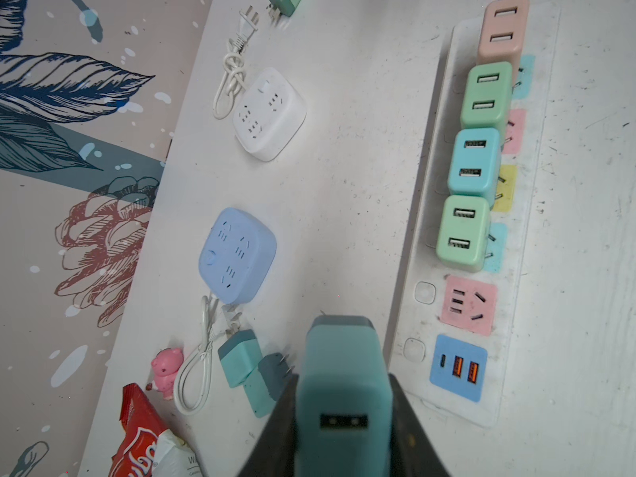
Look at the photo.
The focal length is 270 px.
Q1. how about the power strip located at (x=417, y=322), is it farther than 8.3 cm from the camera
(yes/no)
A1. yes

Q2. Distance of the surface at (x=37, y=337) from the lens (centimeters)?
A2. 47.1

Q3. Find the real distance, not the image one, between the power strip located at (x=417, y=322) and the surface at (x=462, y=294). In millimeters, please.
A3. 39

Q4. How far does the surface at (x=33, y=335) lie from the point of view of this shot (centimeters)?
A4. 46.9

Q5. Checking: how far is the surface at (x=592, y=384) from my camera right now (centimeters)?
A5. 16.5

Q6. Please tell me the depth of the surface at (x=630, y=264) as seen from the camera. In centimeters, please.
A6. 16.2

